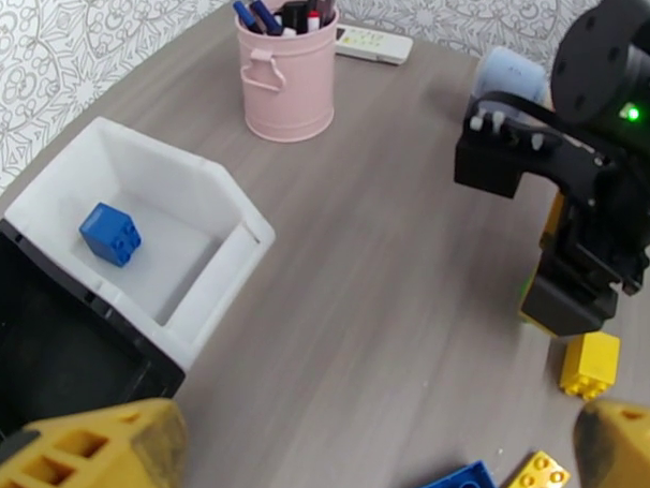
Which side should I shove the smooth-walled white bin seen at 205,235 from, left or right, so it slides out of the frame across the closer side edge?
right

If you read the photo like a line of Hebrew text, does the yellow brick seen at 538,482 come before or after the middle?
before

